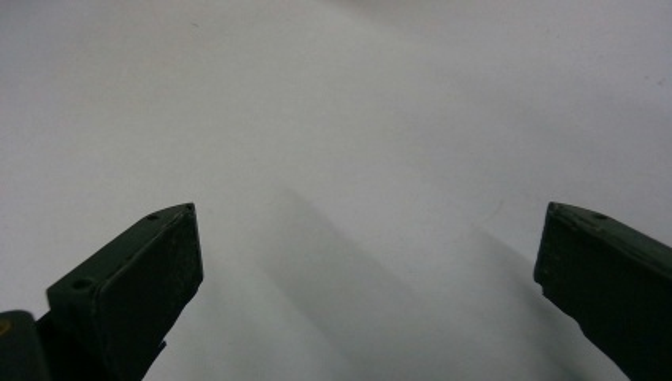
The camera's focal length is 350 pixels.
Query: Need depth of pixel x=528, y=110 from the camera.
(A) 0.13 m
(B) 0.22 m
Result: (A)
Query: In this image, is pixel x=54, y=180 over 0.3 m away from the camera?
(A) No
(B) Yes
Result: (A)
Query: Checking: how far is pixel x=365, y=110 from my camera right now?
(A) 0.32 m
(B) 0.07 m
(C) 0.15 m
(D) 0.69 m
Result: (C)
